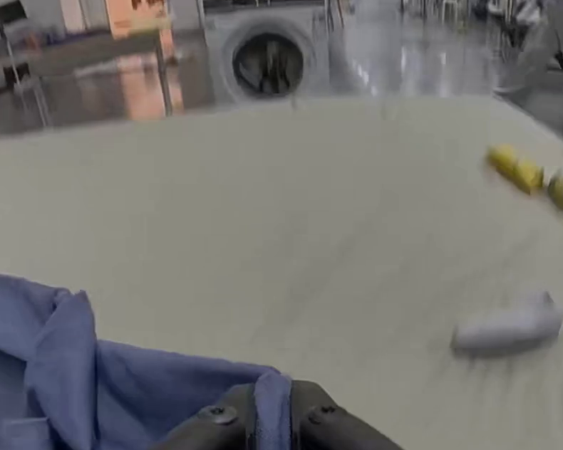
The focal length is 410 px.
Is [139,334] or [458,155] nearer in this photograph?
[139,334]

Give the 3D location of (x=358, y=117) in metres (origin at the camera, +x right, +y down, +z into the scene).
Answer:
(0.174, -0.243, 0.879)

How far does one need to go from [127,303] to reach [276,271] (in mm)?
183

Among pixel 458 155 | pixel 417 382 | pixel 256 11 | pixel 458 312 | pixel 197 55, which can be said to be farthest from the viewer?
pixel 197 55

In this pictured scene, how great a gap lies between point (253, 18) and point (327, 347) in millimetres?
1739

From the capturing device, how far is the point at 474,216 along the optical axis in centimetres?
53.9

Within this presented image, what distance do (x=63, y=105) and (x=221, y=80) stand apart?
10.122 ft

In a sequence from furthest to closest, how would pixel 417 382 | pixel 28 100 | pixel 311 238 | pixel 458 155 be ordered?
pixel 28 100, pixel 458 155, pixel 311 238, pixel 417 382

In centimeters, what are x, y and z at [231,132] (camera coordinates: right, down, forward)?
(-10.8, -20.0, 85.9)

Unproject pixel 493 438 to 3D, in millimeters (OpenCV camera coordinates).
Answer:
(178, 182, 283)

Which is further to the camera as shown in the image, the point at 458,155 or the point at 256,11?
the point at 256,11

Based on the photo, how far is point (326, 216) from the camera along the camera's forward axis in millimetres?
570

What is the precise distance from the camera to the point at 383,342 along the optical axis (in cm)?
38.4

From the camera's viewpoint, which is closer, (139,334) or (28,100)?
(139,334)

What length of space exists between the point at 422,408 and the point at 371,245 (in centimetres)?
23.1

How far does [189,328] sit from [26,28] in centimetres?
659.1

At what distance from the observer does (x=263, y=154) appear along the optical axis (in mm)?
746

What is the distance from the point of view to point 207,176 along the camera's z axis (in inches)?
27.43

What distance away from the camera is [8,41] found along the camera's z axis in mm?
4562

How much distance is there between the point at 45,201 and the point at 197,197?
312 millimetres

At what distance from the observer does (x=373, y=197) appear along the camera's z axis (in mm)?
596

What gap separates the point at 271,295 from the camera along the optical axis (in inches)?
17.80

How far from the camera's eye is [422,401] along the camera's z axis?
12.80 inches
